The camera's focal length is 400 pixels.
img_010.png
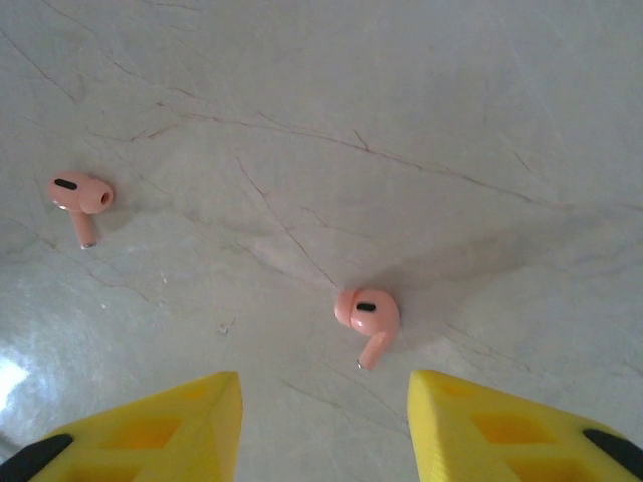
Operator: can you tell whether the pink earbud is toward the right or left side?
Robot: Left
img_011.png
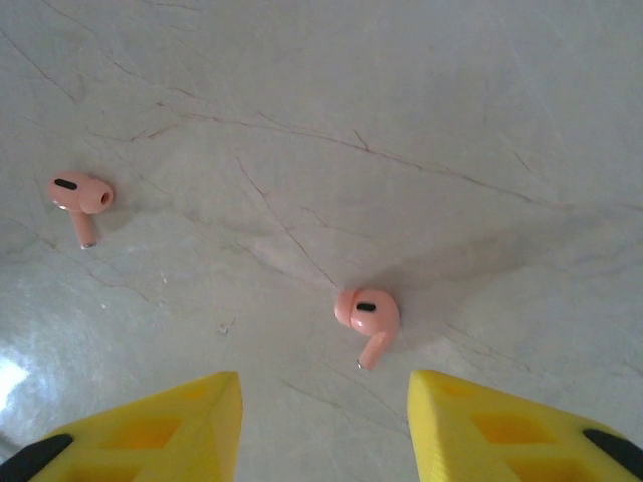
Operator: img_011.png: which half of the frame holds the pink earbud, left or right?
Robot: Left
